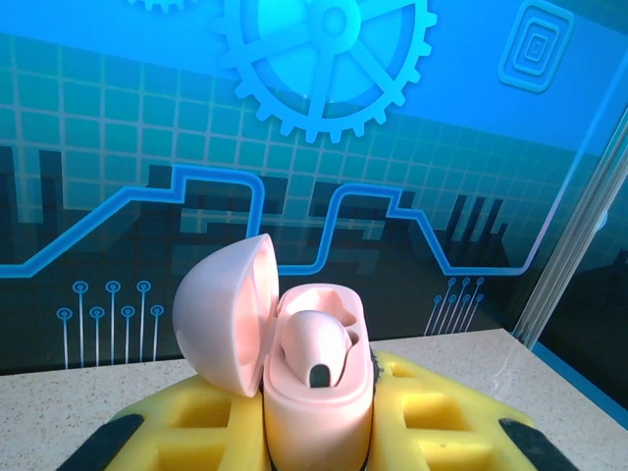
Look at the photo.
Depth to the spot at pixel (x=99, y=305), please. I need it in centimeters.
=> 49.6 centimeters
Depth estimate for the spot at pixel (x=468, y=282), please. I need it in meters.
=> 0.744 meters
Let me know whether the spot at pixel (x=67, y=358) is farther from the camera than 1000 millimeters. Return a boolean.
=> false
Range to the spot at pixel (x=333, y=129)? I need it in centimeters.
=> 51.2 centimeters
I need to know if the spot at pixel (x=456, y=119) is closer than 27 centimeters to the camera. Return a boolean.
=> false
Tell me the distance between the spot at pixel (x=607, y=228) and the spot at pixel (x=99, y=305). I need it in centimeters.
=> 88.7 centimeters
